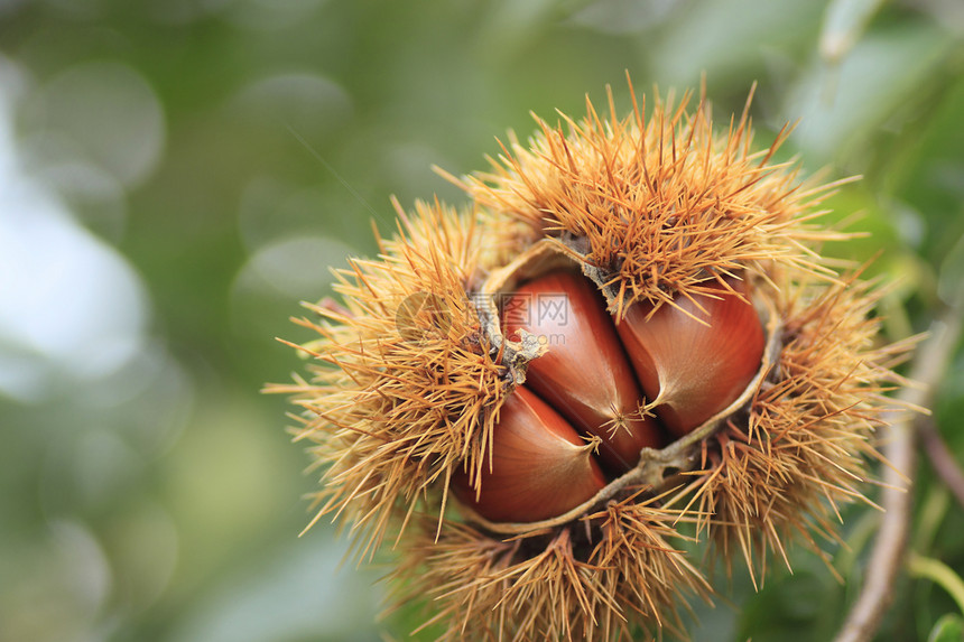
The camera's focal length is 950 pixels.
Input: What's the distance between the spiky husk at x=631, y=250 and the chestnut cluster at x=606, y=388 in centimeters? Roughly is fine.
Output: 2 cm
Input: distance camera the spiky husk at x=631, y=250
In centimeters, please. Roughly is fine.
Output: 13 cm
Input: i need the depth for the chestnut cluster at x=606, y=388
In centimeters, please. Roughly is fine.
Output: 13 cm
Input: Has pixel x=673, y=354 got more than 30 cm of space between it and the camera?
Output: no
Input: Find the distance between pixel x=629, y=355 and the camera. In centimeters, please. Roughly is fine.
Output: 14 cm
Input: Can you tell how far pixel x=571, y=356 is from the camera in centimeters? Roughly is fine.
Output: 13 cm
